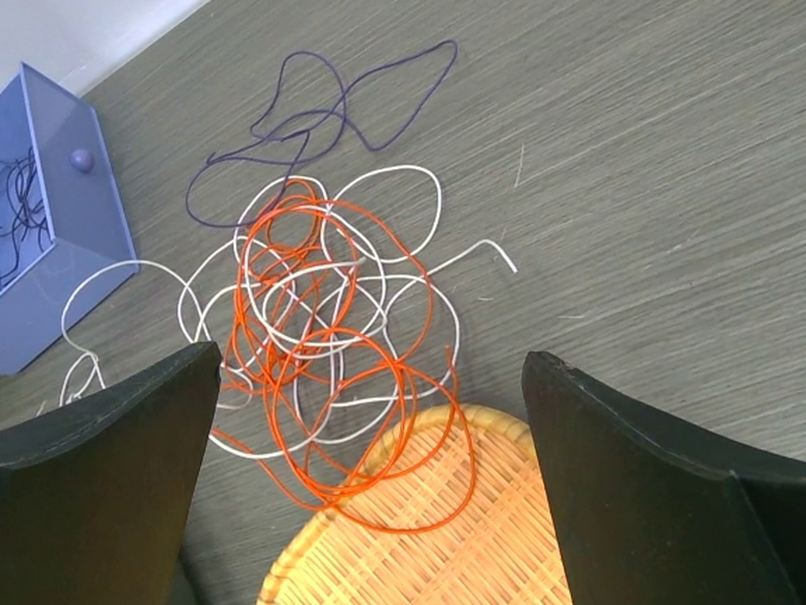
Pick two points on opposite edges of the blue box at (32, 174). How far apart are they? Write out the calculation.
True span ~ 26.1 cm
Endpoints: (32, 69), (32, 359)
Apparent span = 359 - 69 = 290 px
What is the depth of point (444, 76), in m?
0.36
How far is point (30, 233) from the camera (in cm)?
53.6
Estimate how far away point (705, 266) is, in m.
0.26
